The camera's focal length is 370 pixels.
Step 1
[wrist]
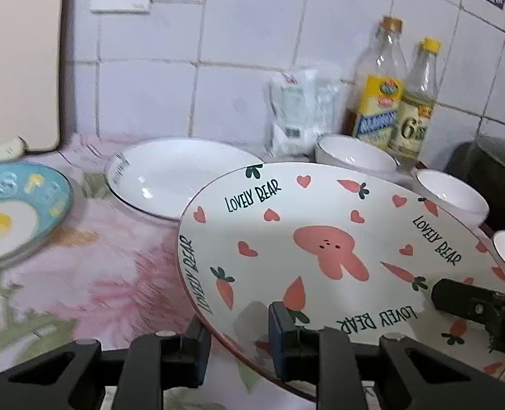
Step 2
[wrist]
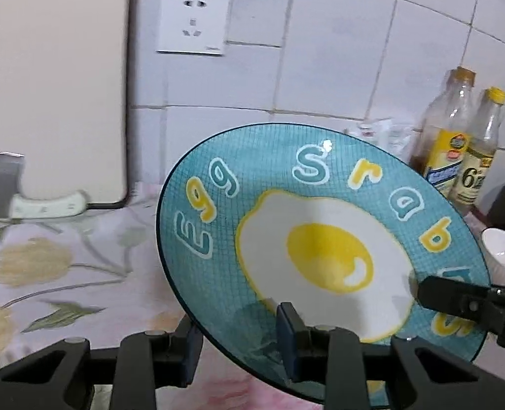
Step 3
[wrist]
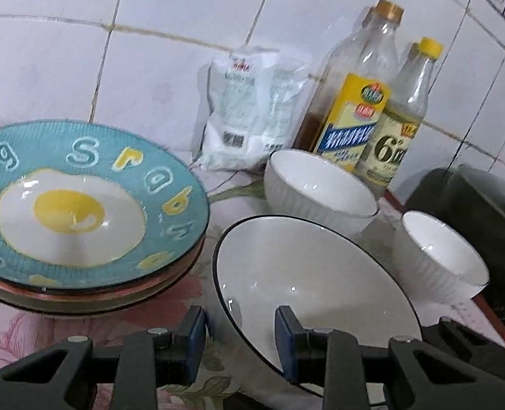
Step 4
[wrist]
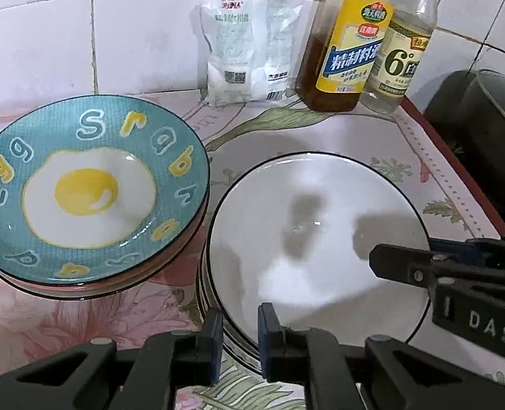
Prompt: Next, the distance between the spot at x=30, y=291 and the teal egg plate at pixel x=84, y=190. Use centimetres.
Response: 10.0 centimeters

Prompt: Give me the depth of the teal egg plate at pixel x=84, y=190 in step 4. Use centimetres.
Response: 27.7 centimeters

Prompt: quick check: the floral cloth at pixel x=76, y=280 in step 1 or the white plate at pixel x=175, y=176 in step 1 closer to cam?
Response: the floral cloth

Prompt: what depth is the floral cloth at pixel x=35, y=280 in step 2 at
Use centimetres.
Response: 35.5 centimeters

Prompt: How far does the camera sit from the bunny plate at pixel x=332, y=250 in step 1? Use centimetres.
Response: 23.0 centimeters

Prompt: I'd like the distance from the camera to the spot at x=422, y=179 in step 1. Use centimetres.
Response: 49.0 centimeters

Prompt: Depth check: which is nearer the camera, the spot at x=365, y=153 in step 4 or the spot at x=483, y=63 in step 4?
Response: the spot at x=365, y=153 in step 4

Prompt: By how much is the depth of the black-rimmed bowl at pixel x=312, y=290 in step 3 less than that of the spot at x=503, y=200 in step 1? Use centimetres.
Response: 29.8 centimeters

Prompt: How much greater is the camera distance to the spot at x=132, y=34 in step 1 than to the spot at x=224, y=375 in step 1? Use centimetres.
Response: 23.7 centimeters

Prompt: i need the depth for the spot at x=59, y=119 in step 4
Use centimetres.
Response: 30.6 centimeters

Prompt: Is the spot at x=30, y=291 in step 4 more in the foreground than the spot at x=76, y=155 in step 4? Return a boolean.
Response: true

